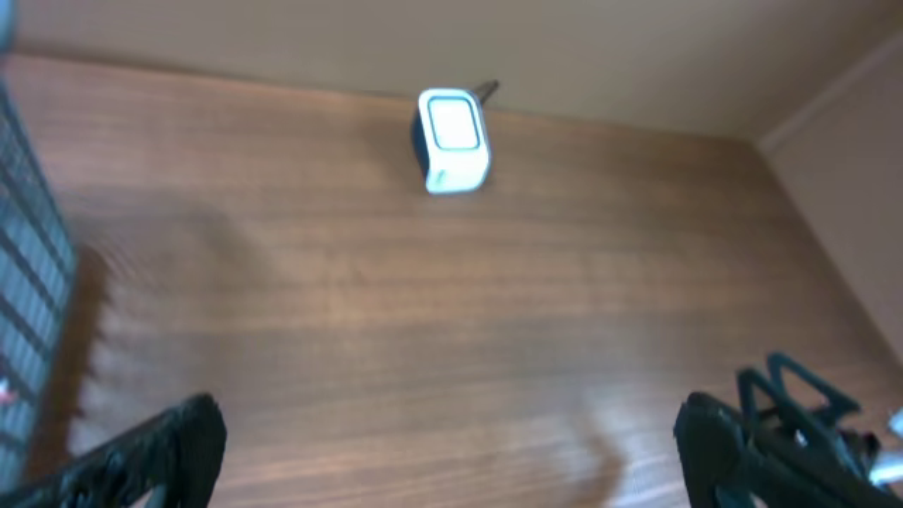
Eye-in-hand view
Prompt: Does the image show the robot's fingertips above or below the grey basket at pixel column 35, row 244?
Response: below

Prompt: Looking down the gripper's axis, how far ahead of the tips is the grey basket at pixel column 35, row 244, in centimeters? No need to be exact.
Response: 24 cm

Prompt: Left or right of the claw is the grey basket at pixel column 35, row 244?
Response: left

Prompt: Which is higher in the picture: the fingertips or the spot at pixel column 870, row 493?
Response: the fingertips

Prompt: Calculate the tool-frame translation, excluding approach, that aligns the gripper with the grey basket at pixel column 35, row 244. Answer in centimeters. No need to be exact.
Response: 32 cm left, then 7 cm down

